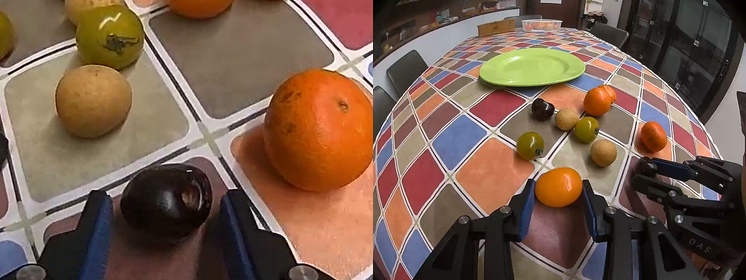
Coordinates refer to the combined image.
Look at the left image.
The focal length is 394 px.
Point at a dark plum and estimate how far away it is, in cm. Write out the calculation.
Pixel: (166, 203)
Opposite edges: (120, 203), (212, 203)
Apparent size = 212 − 120 = 92 px
Real size ≈ 2.8 cm
Distance from the camera = focal length × real size / apparent size = 394 × 2.8 / 92 = 12.0 cm
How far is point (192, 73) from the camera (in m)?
0.17
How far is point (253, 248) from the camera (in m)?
0.09
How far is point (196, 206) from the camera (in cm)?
11.2
